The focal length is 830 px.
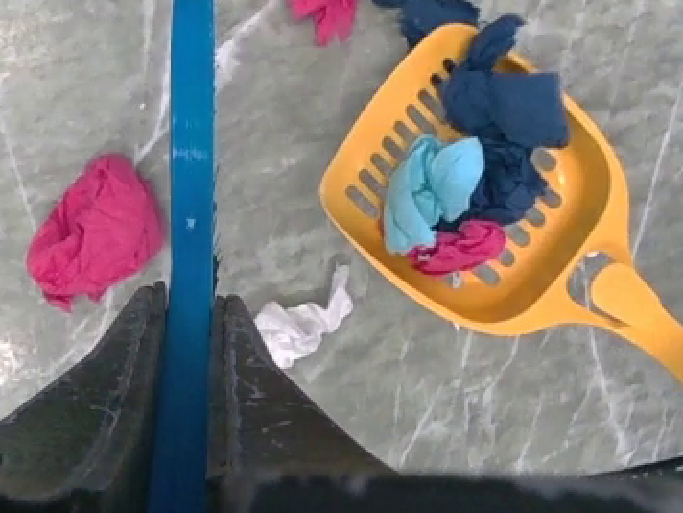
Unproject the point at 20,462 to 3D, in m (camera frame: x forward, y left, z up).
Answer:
(0.070, 0.028, -0.018)

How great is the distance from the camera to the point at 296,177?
42.5 cm

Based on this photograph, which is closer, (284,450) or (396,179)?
(284,450)

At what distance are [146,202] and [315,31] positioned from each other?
0.394 feet

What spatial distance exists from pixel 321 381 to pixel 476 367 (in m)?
0.09

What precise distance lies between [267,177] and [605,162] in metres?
0.16

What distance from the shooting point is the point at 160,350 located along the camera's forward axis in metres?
0.11

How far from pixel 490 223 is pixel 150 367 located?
0.25 m

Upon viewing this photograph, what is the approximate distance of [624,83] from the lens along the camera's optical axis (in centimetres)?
47.5

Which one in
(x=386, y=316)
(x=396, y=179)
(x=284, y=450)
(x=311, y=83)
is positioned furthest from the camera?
(x=386, y=316)

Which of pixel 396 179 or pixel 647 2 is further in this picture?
pixel 647 2

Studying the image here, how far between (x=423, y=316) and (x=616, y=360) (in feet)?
0.41

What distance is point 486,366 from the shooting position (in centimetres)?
48.1

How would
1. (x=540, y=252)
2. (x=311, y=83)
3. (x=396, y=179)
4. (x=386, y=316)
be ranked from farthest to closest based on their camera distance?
(x=386, y=316), (x=311, y=83), (x=540, y=252), (x=396, y=179)

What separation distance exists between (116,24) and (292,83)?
3.64 inches

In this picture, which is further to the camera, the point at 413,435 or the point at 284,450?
the point at 413,435

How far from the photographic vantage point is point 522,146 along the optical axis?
1.073ft

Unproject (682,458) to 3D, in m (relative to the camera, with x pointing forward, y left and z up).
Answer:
(0.536, -0.202, -0.120)

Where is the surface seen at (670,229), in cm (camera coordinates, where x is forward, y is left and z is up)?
(50.2, -18.6, 1.6)

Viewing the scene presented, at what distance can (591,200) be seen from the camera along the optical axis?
1.137 feet

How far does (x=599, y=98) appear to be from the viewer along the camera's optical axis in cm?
47.2

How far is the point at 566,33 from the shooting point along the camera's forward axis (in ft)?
1.50

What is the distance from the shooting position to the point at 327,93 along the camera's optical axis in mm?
421
